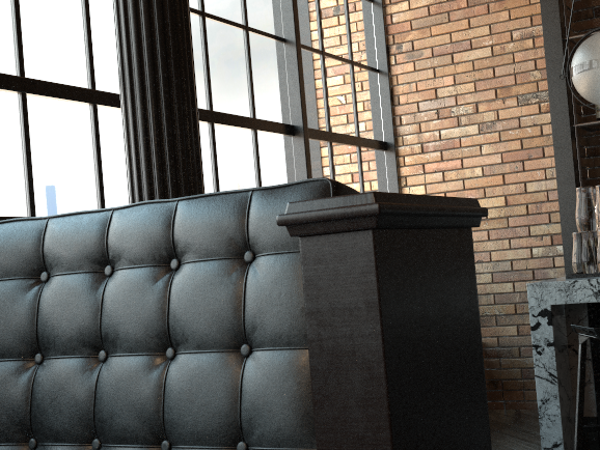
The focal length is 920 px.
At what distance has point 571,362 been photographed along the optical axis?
161 inches

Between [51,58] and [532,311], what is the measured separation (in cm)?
231

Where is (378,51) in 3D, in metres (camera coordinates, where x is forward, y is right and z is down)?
(6.53, 0.56, -1.23)

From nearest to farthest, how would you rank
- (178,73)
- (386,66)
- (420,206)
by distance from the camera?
(420,206) → (178,73) → (386,66)

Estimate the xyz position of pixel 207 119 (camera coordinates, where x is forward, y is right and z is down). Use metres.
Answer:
(4.74, -0.47, -0.54)

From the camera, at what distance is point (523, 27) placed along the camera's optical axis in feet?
19.7

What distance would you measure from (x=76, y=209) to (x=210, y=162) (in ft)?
3.22

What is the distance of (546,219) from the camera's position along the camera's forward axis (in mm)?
5910

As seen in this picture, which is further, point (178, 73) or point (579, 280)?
point (579, 280)

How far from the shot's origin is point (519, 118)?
6.02 metres

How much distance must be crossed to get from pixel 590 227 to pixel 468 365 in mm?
2648

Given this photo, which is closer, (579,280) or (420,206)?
(420,206)

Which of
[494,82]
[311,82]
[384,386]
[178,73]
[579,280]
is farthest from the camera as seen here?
[494,82]

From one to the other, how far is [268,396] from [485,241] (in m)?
4.72

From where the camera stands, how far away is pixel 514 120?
19.8ft

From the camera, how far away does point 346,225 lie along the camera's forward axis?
1.46 meters

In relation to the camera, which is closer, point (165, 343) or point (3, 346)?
point (165, 343)

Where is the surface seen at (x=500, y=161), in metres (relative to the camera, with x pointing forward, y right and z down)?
(6.08, 1.34, -0.43)

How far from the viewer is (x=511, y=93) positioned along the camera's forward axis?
604 cm

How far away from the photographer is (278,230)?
5.53 ft

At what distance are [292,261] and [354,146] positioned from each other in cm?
451

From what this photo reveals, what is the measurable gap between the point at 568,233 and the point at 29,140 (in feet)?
11.5

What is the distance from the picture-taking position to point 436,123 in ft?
20.7
